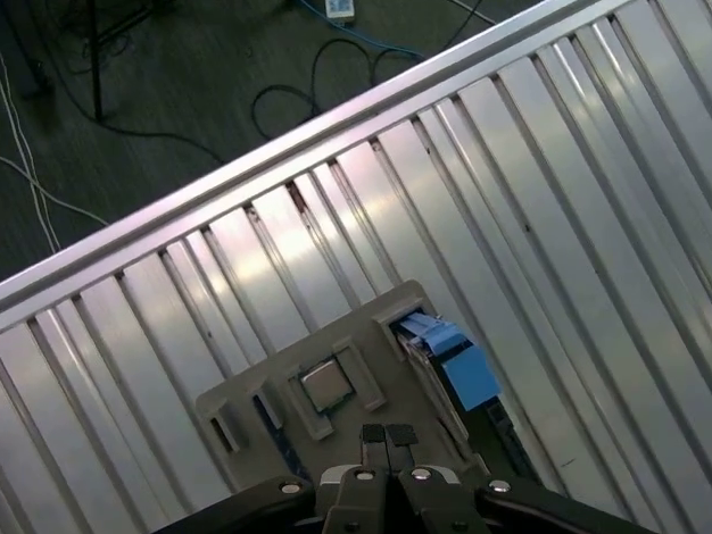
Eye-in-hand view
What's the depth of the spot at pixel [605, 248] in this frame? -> 387 millimetres
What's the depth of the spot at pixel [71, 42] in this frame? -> 1206 millimetres
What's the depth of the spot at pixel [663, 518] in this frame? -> 379 millimetres
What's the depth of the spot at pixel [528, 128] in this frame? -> 390 millimetres
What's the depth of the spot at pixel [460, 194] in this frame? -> 388 millimetres
